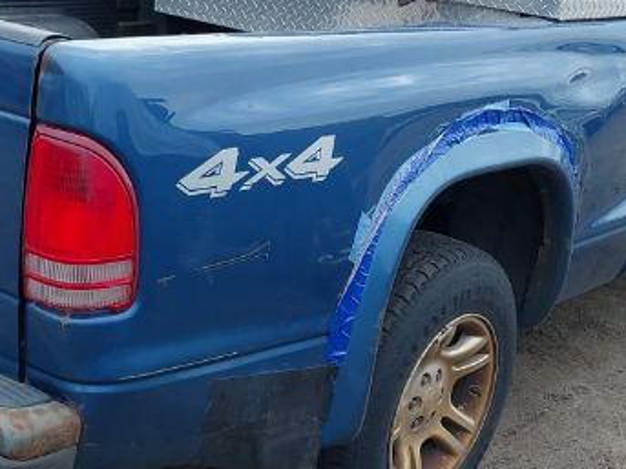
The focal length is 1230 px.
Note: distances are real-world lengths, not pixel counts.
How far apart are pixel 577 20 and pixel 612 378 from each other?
1.66 meters

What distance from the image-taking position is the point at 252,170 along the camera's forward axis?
2.43m

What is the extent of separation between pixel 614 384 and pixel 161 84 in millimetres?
2866

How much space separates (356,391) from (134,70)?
978mm

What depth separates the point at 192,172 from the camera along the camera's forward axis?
7.60 feet

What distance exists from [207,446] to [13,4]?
7.00 ft

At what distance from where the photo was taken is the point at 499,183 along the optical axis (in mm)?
3550

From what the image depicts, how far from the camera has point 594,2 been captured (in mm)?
3575

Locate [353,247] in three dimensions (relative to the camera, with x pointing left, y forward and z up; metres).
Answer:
(-0.09, 2.70, -0.03)

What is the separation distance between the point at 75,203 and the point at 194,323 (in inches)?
14.7

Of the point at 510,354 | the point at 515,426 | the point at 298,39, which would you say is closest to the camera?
the point at 298,39

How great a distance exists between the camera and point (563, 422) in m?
4.27

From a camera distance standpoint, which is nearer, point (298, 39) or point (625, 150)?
point (298, 39)

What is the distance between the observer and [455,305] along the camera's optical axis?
3.15 metres

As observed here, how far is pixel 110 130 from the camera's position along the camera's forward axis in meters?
2.20

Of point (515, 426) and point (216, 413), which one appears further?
point (515, 426)

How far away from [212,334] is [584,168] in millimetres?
1532

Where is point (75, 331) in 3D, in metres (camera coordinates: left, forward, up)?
(0.45, 2.29, -0.18)

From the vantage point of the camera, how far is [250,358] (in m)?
2.58

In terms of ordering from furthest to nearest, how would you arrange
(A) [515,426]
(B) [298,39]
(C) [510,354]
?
(A) [515,426] > (C) [510,354] > (B) [298,39]

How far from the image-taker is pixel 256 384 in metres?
2.61

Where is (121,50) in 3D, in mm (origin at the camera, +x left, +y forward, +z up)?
(356, 2250, 343)
